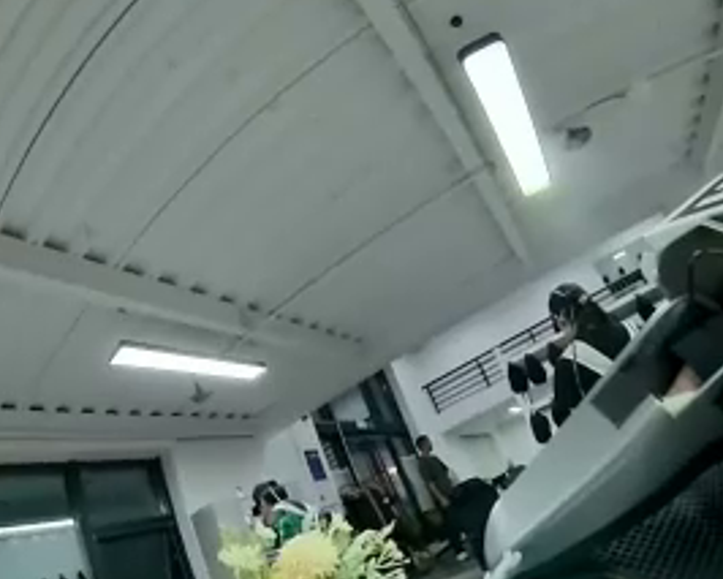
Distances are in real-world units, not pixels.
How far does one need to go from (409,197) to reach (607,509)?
2.771 meters

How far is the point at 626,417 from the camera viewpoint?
10.0cm

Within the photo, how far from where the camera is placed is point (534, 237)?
360.8 centimetres

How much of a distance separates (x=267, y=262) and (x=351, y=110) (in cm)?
117.5

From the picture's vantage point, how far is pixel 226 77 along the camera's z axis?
1.783m

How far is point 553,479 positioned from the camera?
107 millimetres

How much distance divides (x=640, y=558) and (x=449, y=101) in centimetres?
216.2

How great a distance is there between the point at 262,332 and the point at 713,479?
3.274 metres

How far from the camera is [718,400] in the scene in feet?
0.279

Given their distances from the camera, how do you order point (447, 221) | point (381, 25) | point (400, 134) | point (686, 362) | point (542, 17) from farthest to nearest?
1. point (447, 221)
2. point (400, 134)
3. point (542, 17)
4. point (381, 25)
5. point (686, 362)

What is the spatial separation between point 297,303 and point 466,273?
5.137 feet

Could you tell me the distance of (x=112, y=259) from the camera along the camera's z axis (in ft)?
7.713

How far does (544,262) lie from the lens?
3.650m

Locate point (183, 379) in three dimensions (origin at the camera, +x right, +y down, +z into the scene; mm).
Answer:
(-1628, 743, 3691)

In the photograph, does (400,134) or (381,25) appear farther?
(400,134)

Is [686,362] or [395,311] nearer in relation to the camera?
[686,362]

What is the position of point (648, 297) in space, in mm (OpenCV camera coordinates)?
(2131, -33, 2627)

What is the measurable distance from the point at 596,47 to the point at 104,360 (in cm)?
383.4

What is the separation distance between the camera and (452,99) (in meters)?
2.131

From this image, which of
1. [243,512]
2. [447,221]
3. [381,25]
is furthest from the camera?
[243,512]

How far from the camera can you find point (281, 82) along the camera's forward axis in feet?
6.179

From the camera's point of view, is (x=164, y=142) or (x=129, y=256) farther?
(x=129, y=256)

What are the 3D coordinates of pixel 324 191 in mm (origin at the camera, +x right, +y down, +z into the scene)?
(-221, -573, 2517)
